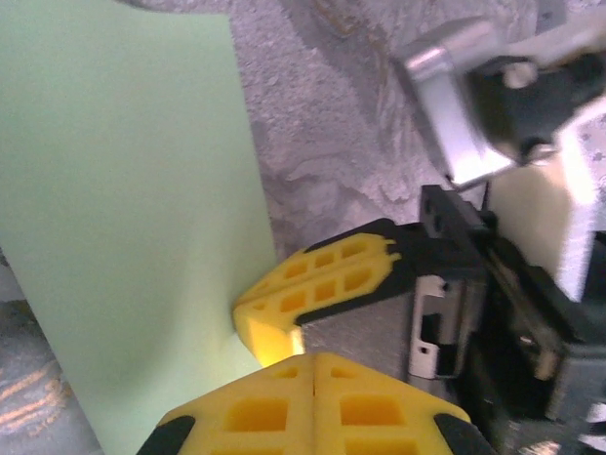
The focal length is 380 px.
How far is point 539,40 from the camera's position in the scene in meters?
0.084

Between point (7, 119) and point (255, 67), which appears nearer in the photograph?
point (7, 119)

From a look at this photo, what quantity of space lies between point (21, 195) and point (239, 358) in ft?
0.319

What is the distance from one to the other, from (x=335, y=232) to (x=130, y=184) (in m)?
0.108

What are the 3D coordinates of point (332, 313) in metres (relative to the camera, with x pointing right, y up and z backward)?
(0.009, -0.026, -0.114)

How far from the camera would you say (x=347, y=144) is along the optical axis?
19.4cm

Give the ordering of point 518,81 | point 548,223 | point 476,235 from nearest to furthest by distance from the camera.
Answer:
point 518,81 → point 548,223 → point 476,235

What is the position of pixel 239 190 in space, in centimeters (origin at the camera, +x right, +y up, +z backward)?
(-2.4, 1.4, -14.4)

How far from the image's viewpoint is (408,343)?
0.117m

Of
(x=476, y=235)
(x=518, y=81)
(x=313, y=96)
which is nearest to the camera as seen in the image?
(x=518, y=81)

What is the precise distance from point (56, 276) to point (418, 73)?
0.348ft

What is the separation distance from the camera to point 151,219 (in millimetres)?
118

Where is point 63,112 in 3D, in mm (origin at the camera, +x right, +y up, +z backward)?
(-60, 29, -96)

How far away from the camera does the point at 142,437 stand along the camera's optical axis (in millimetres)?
125

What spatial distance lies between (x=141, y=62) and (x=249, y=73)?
4.1cm

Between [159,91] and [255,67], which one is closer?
[159,91]

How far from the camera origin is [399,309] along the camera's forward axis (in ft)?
0.362

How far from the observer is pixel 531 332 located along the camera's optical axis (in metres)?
0.096

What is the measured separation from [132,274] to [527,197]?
0.396 ft

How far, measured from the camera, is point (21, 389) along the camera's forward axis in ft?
0.318

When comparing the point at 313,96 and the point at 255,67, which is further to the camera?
the point at 313,96

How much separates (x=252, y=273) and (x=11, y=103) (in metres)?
0.094

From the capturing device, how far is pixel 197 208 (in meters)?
0.130
